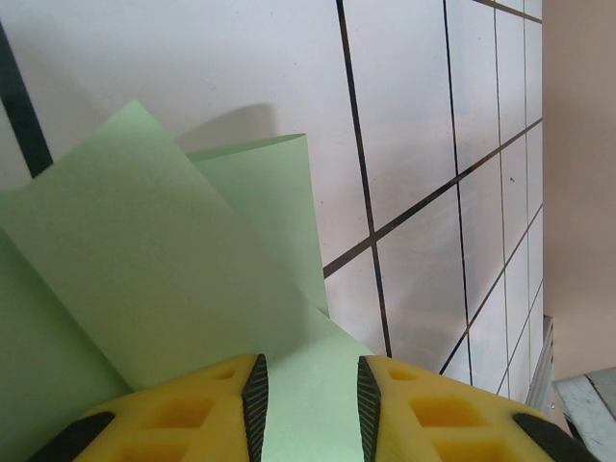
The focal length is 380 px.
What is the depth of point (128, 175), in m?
0.07
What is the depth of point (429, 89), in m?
0.18
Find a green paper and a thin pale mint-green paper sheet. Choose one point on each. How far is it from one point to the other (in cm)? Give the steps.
Green paper: pixel (56, 375), depth ~ 6.5 cm
Thin pale mint-green paper sheet: pixel (171, 284), depth ~ 7.9 cm
Gap across the image ~ 2.1 cm
Depth gap = 7.9 - 6.5 = 1.4 cm
Distance = sqrt(gap across the image**2 + depth gap**2) = sqrt(2.1**2 + 1.4**2) = 2.5 cm
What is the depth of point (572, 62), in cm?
45.8
